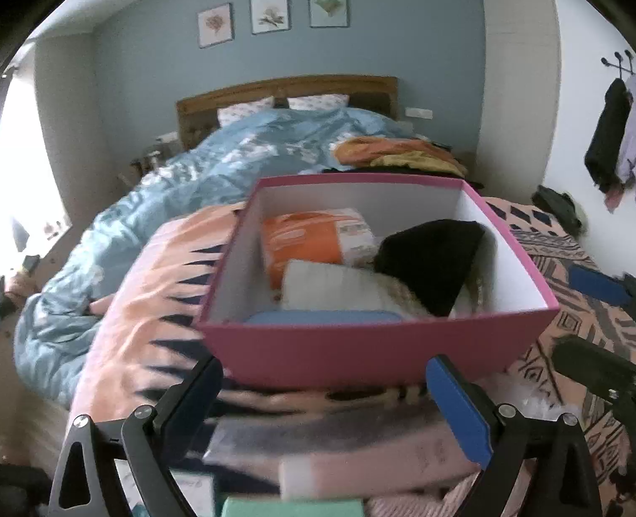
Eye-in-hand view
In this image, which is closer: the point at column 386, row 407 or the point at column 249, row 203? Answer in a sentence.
That's the point at column 386, row 407.
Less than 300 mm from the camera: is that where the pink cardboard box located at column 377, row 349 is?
yes
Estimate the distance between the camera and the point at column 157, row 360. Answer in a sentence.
It's 245 mm away.
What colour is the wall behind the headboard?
Greyish blue
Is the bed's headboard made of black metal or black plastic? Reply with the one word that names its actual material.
Wood
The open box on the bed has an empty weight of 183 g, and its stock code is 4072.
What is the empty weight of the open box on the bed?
The open box has an empty weight of 183 g.
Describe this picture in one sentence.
An open pink box holding an orange-and-white packet, a black cloth and other items sits on a patterned bed cover in a bedroom, with black gripper fingers in the foreground.
